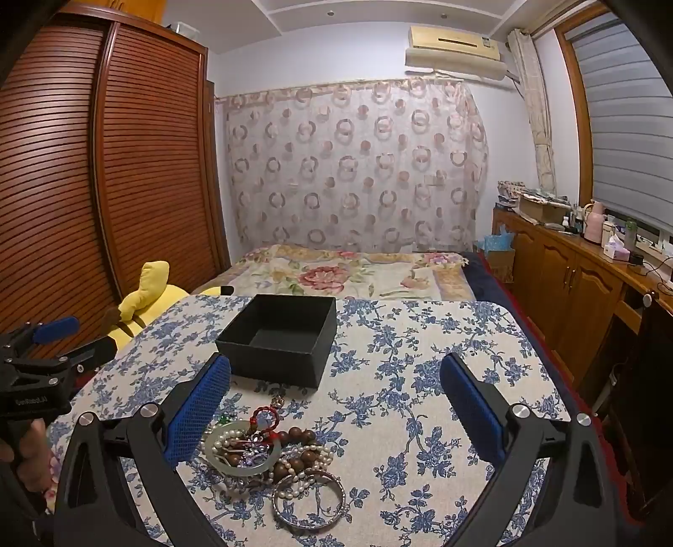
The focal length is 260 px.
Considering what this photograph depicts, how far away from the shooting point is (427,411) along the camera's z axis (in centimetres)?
24.4

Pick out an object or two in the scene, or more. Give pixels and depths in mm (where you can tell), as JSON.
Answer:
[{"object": "silver bangle", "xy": [309, 503]}, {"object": "pale green bangle", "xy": [242, 452]}, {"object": "tabletop", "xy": [442, 337], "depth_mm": 359}, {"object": "black box", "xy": [282, 337], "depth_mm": 388}]

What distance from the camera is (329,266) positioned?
1443mm

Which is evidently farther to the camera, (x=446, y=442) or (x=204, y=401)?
(x=446, y=442)

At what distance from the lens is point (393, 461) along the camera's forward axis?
19.4cm

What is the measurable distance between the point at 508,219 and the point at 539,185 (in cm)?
46.3

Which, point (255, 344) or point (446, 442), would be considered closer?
point (446, 442)

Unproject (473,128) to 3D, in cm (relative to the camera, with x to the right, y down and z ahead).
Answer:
(116.9, -131.1, 166.5)

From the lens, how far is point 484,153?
68.25 inches

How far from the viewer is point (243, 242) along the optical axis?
242.2 centimetres

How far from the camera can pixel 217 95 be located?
183.7cm

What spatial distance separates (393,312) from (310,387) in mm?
205

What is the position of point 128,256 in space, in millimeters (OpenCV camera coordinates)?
(-814, -107, 778)

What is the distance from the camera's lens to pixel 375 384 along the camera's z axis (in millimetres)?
291

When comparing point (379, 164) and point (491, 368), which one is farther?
point (379, 164)

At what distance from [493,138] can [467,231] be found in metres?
0.896

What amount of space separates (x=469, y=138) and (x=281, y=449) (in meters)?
2.350

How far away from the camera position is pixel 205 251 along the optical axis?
1.335 meters
